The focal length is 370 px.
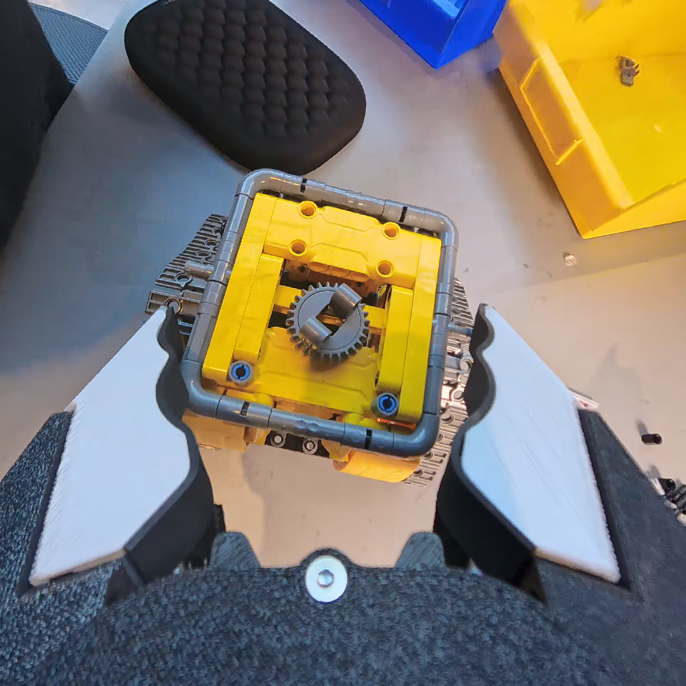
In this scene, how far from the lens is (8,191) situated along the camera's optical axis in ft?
0.740

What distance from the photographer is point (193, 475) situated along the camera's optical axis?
6.9cm

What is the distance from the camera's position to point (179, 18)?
10.84 inches

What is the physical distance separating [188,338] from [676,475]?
1.062ft

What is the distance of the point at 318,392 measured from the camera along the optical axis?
126mm

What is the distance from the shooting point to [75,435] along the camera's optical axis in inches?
3.00

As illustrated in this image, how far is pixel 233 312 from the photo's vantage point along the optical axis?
0.120 metres

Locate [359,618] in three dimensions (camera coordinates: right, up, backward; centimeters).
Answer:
(0.2, -3.5, -4.9)

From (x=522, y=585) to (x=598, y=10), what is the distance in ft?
1.516

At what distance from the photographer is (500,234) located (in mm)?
296

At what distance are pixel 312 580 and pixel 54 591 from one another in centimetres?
3.7

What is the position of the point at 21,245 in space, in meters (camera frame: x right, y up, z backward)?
(-0.204, 0.062, -0.228)

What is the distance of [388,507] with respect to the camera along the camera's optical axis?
0.225 metres

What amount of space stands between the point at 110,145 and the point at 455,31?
27.6 cm

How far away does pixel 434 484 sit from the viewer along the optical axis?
233 millimetres

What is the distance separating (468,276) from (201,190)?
0.204 meters

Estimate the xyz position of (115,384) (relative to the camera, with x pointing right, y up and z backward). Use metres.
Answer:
(-0.056, -0.010, -0.090)

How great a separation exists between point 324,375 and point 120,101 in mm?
287
